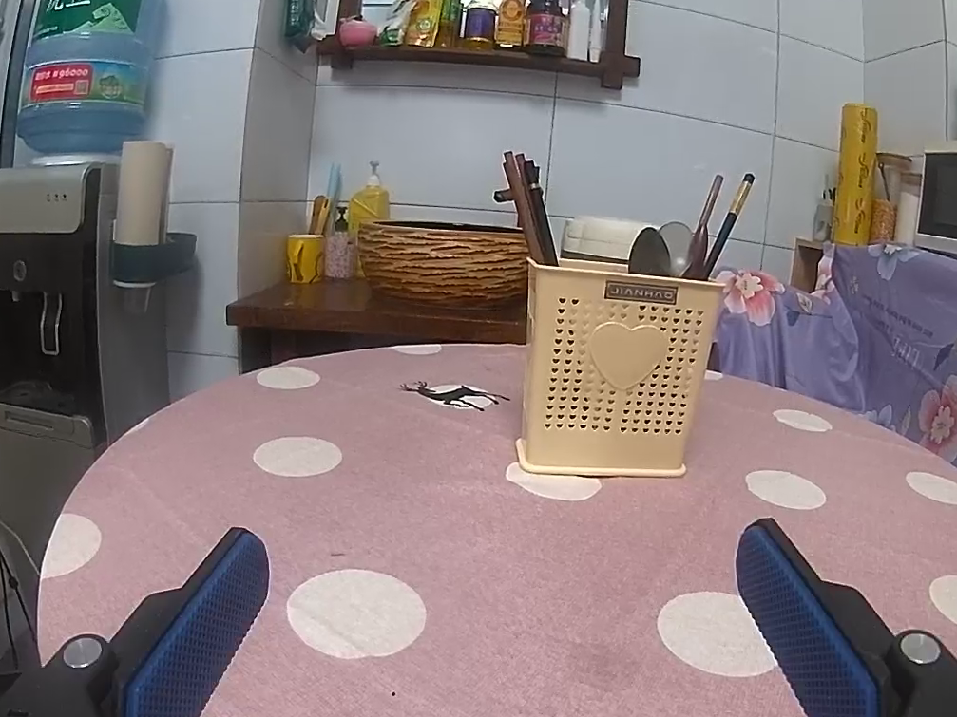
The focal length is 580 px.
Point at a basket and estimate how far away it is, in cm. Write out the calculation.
Position in the image: (445, 262)
Edge pixels: (439, 306), (443, 223)
Size in the image = √((443 - 439)² + (306 - 223)²) = 83 px
Actual size ≈ 14.8 cm
Distance from the camera = focal length · actual size / size in the image = 580 · 14.8 / 83 = 103.4 cm
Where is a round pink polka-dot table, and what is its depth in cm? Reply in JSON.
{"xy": [464, 637], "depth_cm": 25.4}
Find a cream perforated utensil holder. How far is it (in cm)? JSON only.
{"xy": [621, 371], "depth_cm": 41.8}
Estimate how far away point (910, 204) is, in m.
1.064
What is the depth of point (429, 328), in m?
0.982
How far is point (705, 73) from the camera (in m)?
1.311
